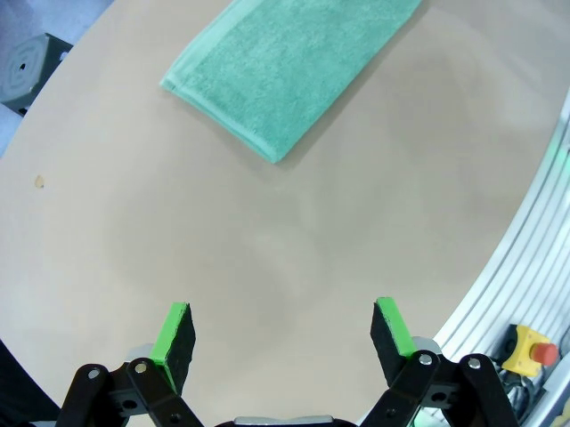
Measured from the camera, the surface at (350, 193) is 12.9 in away.
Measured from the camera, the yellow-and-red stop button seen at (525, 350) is 15.5 in away.
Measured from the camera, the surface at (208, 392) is 12.8 in away.
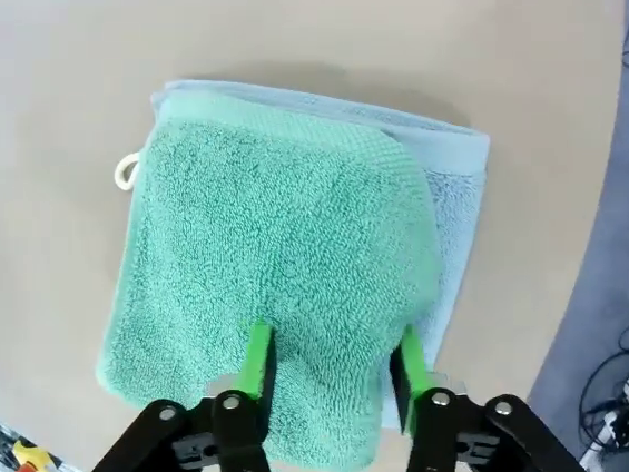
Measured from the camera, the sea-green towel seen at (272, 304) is 6.2 in away.
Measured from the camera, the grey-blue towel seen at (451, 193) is 7.2 in away.
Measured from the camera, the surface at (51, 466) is 23.8 in away.
